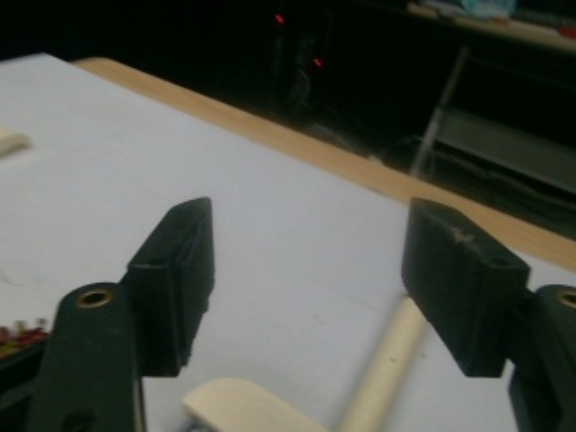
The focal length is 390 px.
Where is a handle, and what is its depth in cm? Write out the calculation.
Location: (384, 369)
Opposite edges: (370, 362), (404, 378)
Size in the image = √((404 - 370)² + (378 - 362)²) = 38 px
Actual size ≈ 2.3 cm
Distance from the camera = focal length × actual size / size in the image = 390 × 2.3 / 38 = 23.6 cm
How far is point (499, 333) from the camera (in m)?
0.074
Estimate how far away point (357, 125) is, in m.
1.966
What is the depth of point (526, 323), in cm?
6.9
